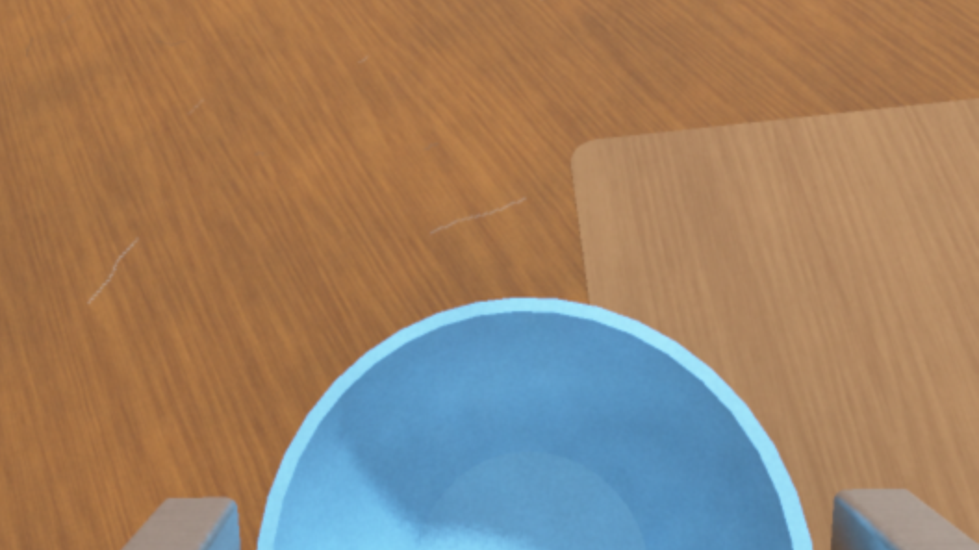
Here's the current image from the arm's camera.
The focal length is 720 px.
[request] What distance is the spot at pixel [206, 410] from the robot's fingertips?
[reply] approx. 9.9 cm
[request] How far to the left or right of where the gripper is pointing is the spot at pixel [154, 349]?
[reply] left: 9.7 cm
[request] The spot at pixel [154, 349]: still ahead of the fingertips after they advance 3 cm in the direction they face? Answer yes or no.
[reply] yes
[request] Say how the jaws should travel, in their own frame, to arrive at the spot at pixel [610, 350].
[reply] right: 1.8 cm / up: 2.6 cm / forward: 2.8 cm
